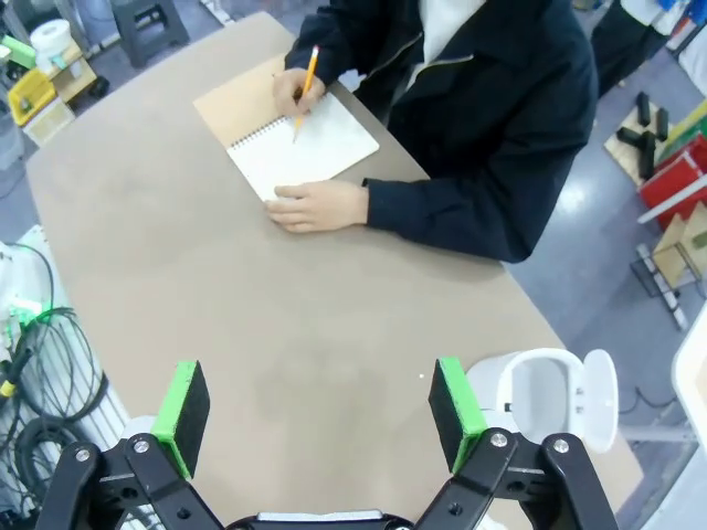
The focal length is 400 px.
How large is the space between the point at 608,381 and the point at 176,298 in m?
0.570

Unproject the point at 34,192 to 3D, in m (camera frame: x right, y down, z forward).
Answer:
(-0.603, -0.155, 0.576)

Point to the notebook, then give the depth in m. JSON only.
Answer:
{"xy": [304, 145], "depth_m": 0.631}

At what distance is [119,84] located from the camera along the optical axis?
1.680 metres

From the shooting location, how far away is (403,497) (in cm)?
50.5

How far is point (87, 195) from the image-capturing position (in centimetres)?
58.4

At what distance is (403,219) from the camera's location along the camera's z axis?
1.838ft

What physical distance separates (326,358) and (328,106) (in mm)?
421

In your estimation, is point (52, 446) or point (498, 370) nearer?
point (498, 370)

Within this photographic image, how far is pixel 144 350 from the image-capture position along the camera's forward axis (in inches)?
20.88

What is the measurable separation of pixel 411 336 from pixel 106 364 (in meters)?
0.461

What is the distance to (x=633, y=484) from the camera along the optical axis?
20.54 inches

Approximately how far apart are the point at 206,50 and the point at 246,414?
0.678 meters

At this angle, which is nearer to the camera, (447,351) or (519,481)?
(519,481)

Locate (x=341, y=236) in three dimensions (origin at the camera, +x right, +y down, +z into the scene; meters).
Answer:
(-0.018, -0.057, 0.598)

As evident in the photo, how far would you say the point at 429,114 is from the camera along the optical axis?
0.621 meters

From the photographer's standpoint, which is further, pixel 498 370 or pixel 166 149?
pixel 166 149

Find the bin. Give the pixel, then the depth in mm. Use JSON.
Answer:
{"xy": [552, 399], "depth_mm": 480}

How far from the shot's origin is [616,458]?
535 mm
